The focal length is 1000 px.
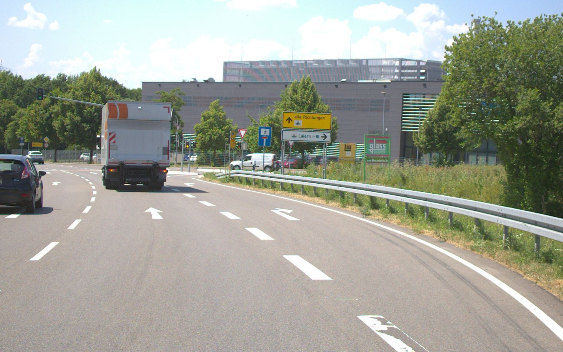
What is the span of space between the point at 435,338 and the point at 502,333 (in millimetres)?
732

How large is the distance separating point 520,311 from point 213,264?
5.17 m

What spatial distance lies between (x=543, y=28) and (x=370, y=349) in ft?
90.7

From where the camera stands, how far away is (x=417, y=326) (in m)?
9.28

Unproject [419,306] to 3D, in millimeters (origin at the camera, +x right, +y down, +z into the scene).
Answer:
(1468, 1400, 10561)

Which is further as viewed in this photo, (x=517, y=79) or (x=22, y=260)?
(x=517, y=79)

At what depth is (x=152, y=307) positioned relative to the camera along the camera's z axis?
10202 millimetres

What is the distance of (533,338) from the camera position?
8753mm

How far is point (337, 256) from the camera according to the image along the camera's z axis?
51.4 feet

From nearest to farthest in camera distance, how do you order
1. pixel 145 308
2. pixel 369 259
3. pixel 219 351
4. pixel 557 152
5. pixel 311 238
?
1. pixel 219 351
2. pixel 145 308
3. pixel 369 259
4. pixel 311 238
5. pixel 557 152

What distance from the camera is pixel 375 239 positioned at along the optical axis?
1893cm

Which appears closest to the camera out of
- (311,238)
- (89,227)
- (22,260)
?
(22,260)

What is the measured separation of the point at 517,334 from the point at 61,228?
1305 cm

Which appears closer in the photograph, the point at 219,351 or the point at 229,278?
the point at 219,351

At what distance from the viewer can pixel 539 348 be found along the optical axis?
8.26 m

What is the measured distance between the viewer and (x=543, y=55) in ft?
112

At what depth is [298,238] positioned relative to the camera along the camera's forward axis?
1896 centimetres

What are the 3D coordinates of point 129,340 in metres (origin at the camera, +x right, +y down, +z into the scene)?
(-1.23, 1.38, 8.28)

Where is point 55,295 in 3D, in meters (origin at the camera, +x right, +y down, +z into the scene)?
(-2.41, 1.32, 10.83)

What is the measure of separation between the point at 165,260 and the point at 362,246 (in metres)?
4.30

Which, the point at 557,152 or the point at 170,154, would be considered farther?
the point at 170,154

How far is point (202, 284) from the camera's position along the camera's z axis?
11920 mm

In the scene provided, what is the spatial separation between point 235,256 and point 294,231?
5.42 m
